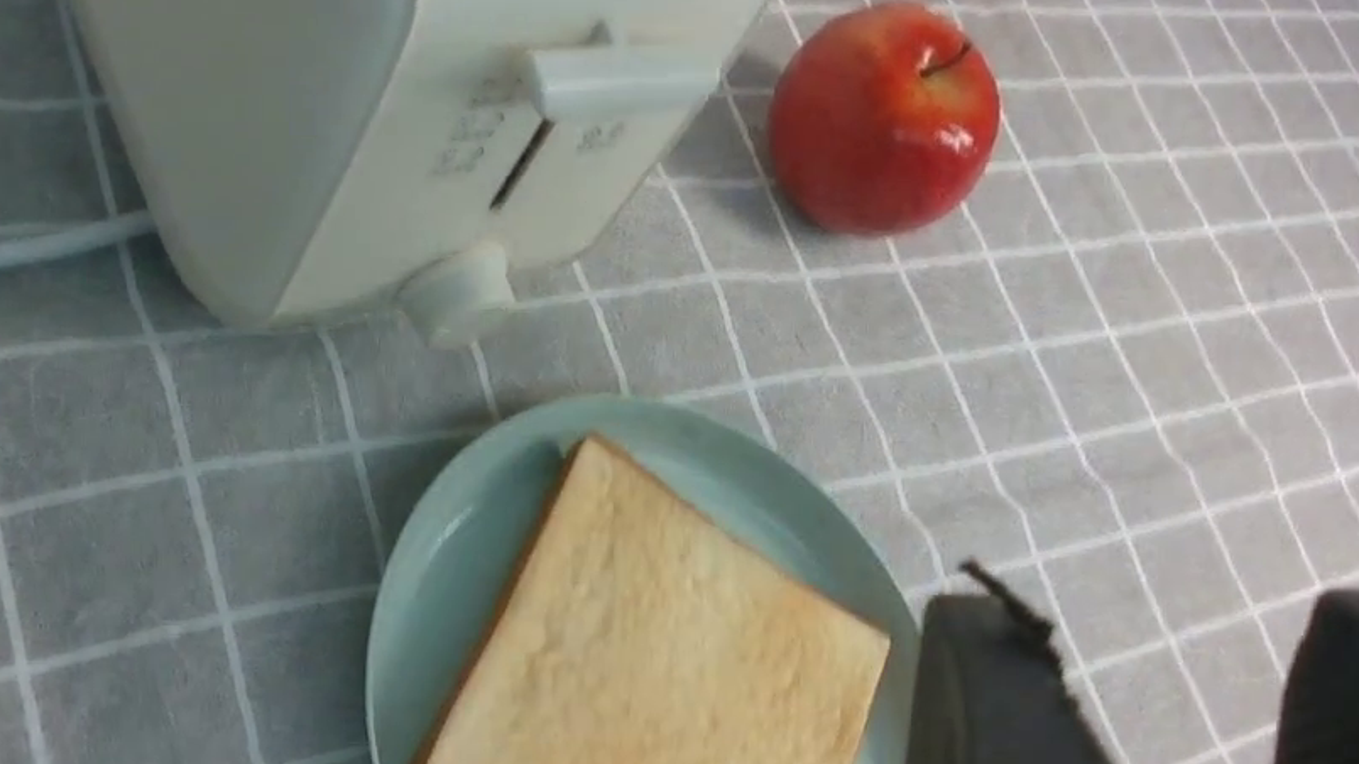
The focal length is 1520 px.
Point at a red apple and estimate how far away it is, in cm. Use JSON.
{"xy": [886, 105], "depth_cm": 51.6}
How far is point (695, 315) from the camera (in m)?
0.517
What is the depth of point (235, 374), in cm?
42.2
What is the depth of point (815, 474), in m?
0.509
